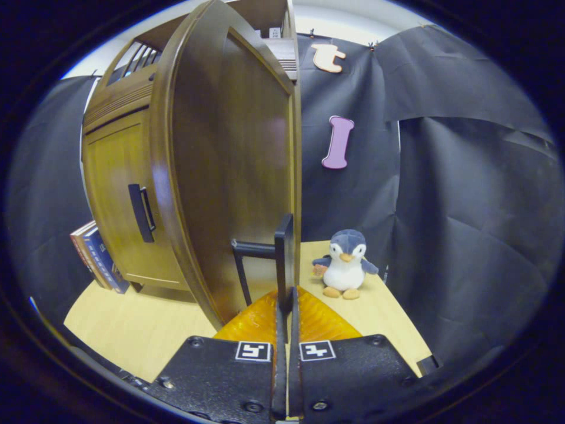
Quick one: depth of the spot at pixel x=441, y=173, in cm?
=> 37.9 cm.
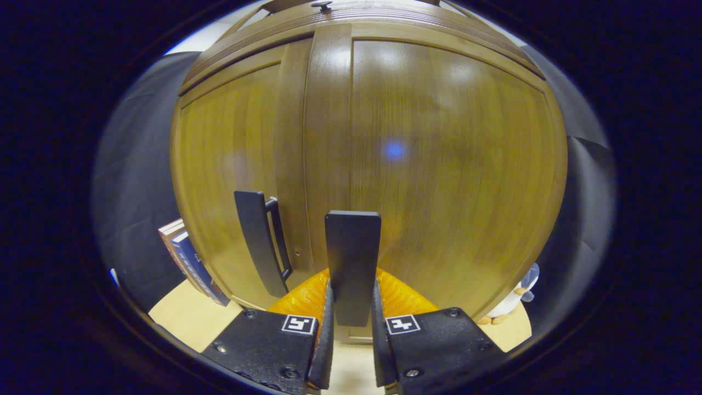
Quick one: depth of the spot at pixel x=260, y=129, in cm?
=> 13.3 cm.
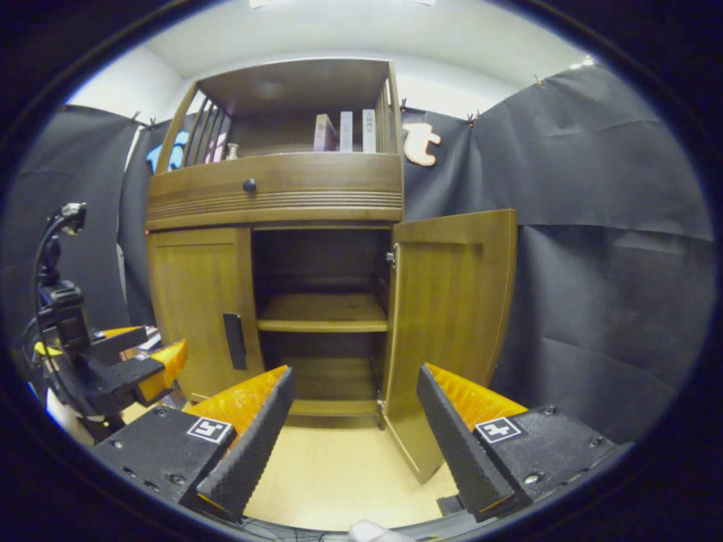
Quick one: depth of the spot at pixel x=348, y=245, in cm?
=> 80.5 cm.
